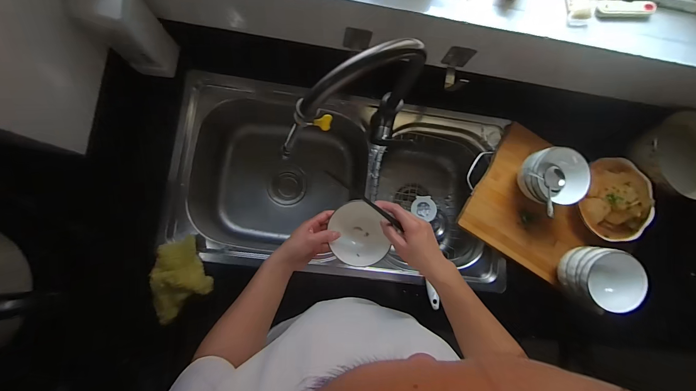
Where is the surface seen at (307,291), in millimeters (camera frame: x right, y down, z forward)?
(-96, 229, 742)

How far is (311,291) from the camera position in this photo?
0.744 m

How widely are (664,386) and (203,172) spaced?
5.079 feet

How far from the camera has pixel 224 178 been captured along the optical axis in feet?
2.807

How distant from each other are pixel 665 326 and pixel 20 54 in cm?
165.2

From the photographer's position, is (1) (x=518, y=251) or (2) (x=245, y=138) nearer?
(1) (x=518, y=251)

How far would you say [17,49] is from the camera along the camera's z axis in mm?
446

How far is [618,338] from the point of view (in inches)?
43.64

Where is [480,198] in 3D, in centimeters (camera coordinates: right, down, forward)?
(30.6, 0.6, 71.5)

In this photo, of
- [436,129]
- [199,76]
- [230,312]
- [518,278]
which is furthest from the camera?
[518,278]

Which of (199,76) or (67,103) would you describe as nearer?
(67,103)

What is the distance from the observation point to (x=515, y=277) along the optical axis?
4.919 feet

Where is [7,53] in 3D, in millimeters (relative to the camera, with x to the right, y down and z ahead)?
(-475, -198, 433)

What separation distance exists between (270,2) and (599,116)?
81.5 cm

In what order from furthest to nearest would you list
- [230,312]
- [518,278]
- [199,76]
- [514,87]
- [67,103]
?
[518,278] → [514,87] → [199,76] → [67,103] → [230,312]

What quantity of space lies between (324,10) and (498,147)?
1.651ft

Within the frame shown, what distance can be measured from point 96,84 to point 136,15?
0.164m

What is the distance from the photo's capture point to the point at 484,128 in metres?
0.754

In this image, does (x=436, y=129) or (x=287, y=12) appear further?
(x=436, y=129)

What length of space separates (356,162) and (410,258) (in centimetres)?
43.6

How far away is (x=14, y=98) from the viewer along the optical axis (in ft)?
1.465

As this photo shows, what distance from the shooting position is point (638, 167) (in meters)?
0.735

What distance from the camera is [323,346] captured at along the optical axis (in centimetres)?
35.9
